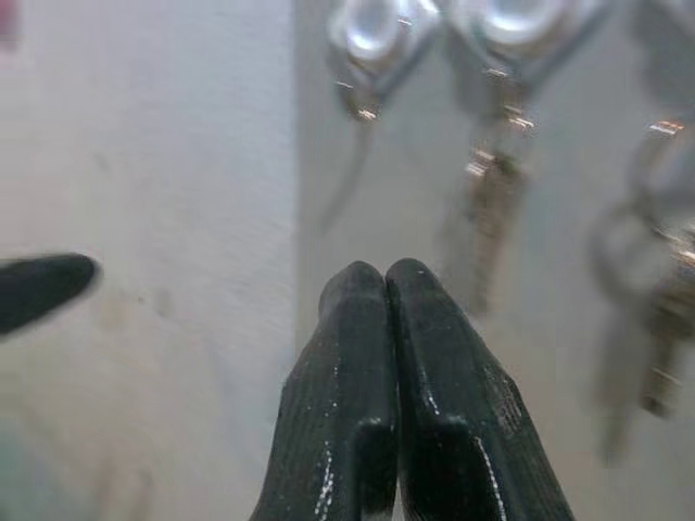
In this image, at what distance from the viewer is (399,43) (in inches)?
6.78

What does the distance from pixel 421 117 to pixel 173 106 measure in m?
0.193

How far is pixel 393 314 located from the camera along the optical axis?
7.9 centimetres

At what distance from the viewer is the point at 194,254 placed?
1.008 feet

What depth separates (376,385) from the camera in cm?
6.1

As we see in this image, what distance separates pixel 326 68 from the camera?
204 millimetres

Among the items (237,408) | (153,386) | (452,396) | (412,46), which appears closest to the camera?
(452,396)

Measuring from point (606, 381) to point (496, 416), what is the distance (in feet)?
0.371

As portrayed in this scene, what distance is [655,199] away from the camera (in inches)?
5.12

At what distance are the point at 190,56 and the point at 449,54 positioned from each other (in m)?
0.182

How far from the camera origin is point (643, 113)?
12.9cm

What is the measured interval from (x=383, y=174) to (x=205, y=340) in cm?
19.6

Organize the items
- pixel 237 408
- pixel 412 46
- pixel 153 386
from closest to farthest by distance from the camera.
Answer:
pixel 412 46
pixel 237 408
pixel 153 386

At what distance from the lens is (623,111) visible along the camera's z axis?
0.433 ft

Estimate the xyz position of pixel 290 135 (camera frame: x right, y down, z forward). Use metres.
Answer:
(-0.029, -0.064, 0.229)

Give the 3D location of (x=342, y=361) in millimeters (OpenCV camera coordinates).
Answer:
(0, 15, 64)

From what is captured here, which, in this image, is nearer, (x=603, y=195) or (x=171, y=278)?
(x=603, y=195)

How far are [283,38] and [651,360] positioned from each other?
0.209 metres

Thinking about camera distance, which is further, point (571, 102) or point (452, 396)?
point (571, 102)

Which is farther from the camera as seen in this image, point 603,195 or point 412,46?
point 412,46

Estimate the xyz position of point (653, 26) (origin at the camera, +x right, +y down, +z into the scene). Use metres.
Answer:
(0.088, -0.066, 0.124)

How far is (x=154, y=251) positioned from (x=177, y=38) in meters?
0.154

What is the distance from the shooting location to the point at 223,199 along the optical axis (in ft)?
0.905
